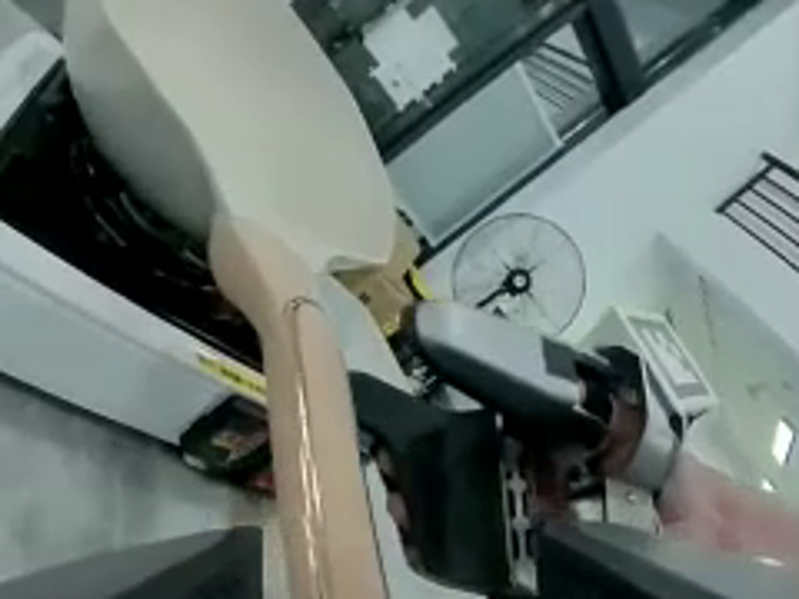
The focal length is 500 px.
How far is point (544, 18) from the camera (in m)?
2.98
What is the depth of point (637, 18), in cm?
317.2
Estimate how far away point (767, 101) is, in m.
3.43
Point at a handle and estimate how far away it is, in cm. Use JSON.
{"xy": [321, 517], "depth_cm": 13.2}
